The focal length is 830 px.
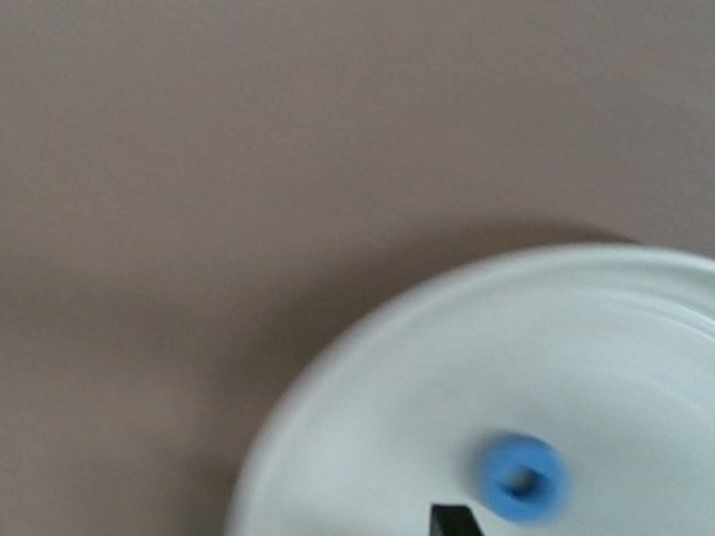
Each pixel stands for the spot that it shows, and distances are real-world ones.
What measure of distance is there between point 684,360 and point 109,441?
0.562 feet

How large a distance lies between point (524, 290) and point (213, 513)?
0.118 m

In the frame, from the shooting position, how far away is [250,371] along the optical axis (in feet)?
0.812

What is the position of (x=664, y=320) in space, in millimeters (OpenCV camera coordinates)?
(85, 14, 240)

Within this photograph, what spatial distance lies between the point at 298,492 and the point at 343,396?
0.033m

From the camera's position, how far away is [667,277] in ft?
0.750

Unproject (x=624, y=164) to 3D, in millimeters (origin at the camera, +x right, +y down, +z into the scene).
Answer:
(74, -29, 238)

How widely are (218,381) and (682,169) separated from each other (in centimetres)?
14.7

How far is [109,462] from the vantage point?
253 mm

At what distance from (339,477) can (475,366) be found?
5.2 centimetres

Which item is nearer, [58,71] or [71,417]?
[58,71]

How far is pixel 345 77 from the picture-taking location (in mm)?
229

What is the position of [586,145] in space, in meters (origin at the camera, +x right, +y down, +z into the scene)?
(0.063, -0.034, 0.236)

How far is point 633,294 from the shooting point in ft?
0.771

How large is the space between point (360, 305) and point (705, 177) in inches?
4.06

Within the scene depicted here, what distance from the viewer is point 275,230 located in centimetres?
23.8

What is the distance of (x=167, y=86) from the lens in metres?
0.228

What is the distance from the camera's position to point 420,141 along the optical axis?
0.234 m

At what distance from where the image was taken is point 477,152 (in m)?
0.235
